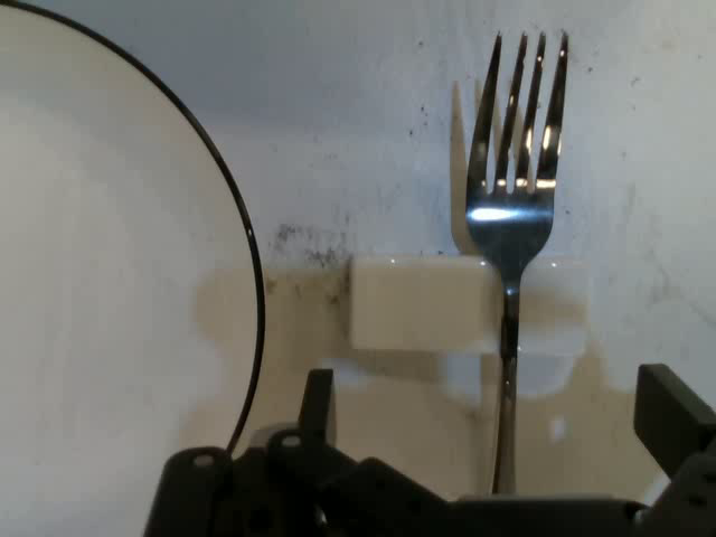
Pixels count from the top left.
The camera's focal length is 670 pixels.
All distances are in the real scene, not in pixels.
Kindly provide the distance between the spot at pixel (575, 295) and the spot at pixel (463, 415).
5.5 cm
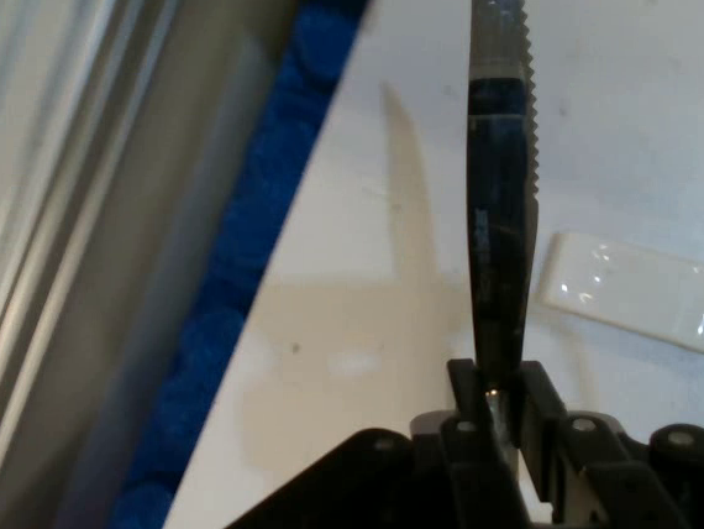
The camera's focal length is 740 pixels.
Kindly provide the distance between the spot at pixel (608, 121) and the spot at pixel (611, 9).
4.6 cm
